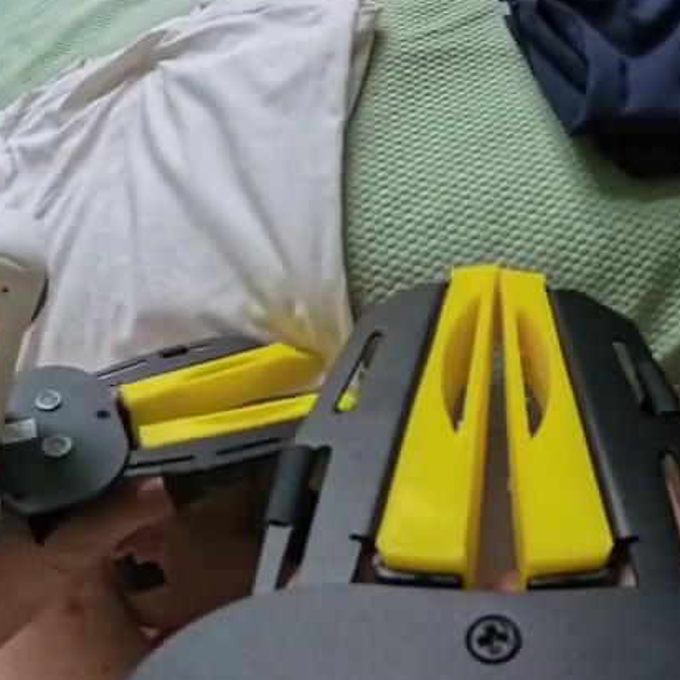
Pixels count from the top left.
Of the pair the spot at (545, 264) and the spot at (421, 73), the one farther out is the spot at (421, 73).
Seen from the camera, the spot at (339, 243) lies at a depth of 32.4 cm.
Of the spot at (436, 672) and the spot at (139, 302), the more distant from the viewpoint is the spot at (139, 302).
From where the picture was taken, the spot at (581, 193) is about 28.2 cm away.
Relative to the camera, the spot at (524, 131) sits at a depth of 31.2 cm.
